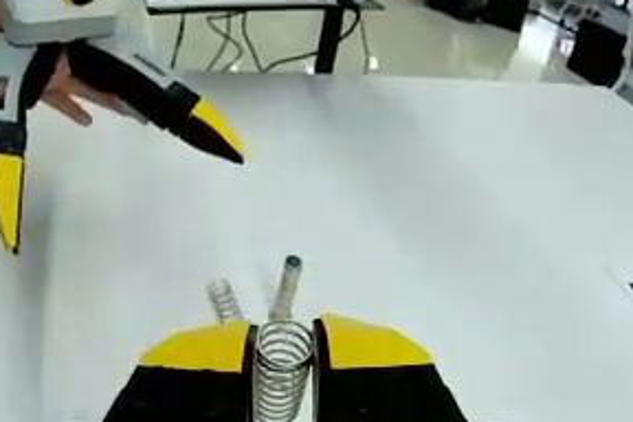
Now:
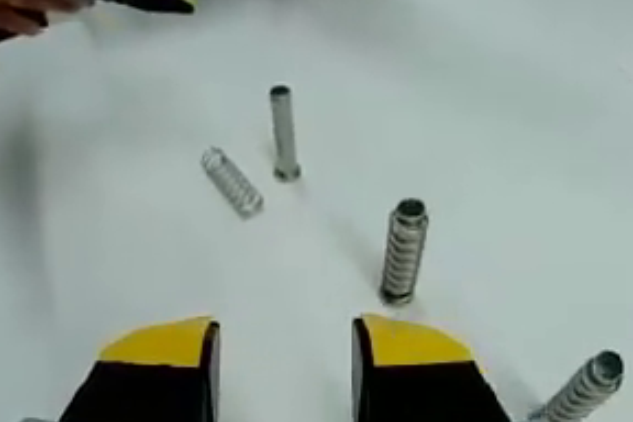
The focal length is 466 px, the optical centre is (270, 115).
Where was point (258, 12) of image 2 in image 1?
[295, 123]
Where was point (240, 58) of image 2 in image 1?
[266, 177]
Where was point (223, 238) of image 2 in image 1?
hidden
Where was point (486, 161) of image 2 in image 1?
[451, 352]
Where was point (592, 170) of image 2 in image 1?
[540, 379]
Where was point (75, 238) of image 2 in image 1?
[82, 328]
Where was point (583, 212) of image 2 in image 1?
[516, 419]
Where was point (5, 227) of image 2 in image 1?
[19, 294]
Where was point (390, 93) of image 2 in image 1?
[390, 258]
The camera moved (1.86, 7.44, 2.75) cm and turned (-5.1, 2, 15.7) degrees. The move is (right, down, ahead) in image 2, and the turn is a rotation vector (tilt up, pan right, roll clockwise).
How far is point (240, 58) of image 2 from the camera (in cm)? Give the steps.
Same point in image 1: (266, 177)
Lens distortion: small
Without the rotation = (266, 177) rotated by (5.1, -2, -15.7) degrees = (261, 137)
Disparity in y = 137 - 58 = 79 px
Pixels from centre = 137 - 115 = 22 px
Depth = (focal length * move down - pixels from centre * move ahead) / disparity = (466 * 7.44 - 22 * 2.75) / 79 = (3467.04 - 60.5) / 79 = 3406.54 / 79 = 43.1 cm
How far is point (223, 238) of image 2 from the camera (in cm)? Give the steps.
Same point in image 1: hidden, so can't triangulate
Depth by eye: about 24.1 cm
